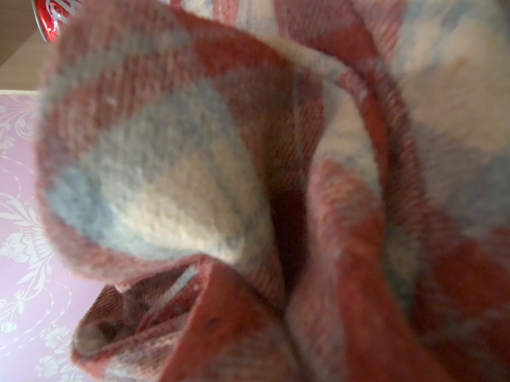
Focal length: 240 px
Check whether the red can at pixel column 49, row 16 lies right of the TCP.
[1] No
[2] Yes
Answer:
[1]
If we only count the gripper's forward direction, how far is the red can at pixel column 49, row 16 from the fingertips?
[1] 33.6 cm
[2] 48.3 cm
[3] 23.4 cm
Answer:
[3]
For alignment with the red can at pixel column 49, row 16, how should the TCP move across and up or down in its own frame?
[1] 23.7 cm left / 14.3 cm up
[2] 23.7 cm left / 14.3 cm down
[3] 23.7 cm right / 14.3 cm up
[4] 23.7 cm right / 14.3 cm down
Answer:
[1]
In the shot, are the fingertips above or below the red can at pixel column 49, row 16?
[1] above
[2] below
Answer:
[2]
